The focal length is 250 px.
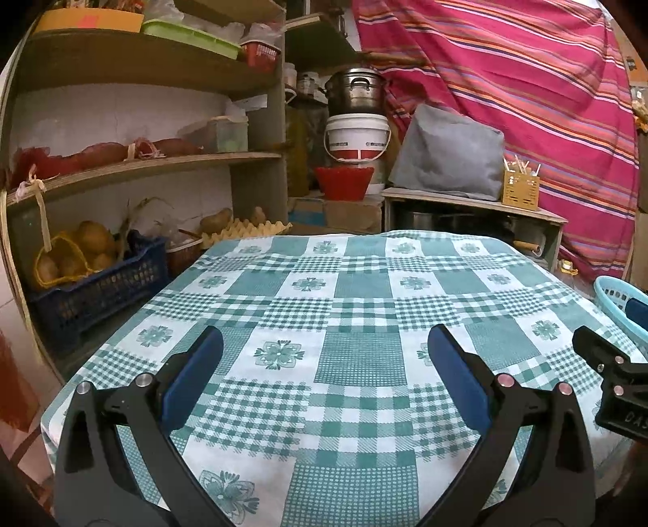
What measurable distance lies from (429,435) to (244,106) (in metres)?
1.051

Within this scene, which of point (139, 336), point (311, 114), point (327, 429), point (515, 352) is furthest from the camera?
point (311, 114)

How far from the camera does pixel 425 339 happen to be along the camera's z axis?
0.240 metres

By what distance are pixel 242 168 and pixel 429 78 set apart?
101.2 cm

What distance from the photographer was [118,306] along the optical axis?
1.212 feet

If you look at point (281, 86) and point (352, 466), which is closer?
point (352, 466)

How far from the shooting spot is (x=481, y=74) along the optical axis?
80.1cm

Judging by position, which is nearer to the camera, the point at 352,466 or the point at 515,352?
the point at 352,466

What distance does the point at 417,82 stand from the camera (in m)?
0.957

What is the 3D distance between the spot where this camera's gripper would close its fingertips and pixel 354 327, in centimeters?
14.8

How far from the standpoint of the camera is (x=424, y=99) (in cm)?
98.9

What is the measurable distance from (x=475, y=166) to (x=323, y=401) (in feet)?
3.132

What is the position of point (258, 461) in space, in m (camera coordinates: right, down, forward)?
(-0.044, 0.135, 0.121)

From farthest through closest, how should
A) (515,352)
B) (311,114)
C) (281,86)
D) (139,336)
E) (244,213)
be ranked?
(311,114) > (244,213) > (281,86) > (139,336) > (515,352)

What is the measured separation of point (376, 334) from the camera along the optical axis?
0.254 m

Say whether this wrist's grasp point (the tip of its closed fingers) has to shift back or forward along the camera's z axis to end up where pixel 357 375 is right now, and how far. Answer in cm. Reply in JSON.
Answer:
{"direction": "forward", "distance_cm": 7.0}

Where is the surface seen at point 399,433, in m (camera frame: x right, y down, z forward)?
(0.054, 0.126, 0.140)

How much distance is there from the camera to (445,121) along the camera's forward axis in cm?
81.1

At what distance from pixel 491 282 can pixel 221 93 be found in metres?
1.050

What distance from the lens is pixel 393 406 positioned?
0.540 feet

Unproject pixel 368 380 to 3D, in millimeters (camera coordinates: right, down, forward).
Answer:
(38, 105, 194)

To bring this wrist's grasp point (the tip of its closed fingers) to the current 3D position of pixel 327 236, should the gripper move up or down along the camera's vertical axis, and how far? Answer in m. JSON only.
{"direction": "up", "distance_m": 0.080}

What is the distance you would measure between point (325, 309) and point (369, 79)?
1.045 m

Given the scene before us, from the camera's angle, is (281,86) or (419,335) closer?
(419,335)

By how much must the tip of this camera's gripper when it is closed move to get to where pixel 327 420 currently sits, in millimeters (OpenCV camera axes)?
(3, 85, 26)

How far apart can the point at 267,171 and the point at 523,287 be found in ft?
2.851

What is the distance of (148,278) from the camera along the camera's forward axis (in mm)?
440
